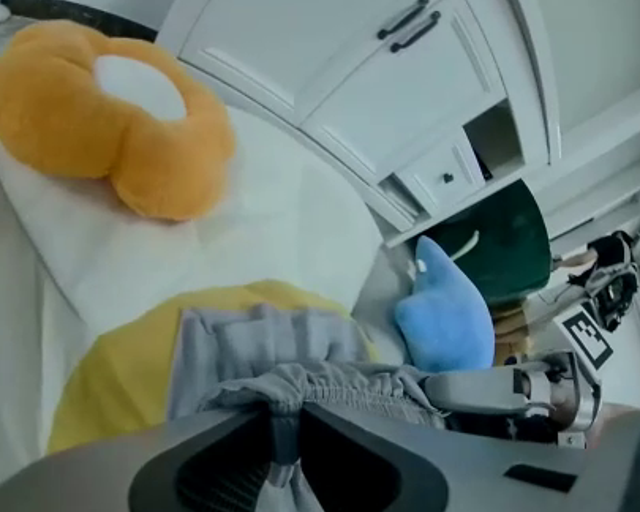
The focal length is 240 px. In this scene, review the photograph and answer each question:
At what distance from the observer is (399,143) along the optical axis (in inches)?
23.39

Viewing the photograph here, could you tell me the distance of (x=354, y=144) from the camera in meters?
0.59

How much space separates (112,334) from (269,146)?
38.3 cm

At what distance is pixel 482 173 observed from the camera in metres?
0.76

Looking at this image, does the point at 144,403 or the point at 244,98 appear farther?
the point at 244,98

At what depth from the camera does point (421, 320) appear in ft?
1.10

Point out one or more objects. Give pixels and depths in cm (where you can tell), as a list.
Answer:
- shorts (261, 346): 16.3 cm
- orange plush (112, 135): 13.3 cm
- elastic waistband (326, 391)

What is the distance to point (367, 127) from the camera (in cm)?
54.8

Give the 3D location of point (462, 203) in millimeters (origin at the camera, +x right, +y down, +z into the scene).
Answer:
(508, -195, 805)

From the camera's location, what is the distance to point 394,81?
453mm

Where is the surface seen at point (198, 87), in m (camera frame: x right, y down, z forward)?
(-0.157, -0.237, 0.270)

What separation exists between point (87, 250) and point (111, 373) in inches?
4.09

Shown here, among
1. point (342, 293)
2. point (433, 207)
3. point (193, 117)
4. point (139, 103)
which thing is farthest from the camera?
point (433, 207)

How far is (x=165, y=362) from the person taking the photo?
131 millimetres

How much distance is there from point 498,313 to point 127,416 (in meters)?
2.38

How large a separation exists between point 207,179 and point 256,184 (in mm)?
124

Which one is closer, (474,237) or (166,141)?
(166,141)

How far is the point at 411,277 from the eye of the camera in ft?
1.67
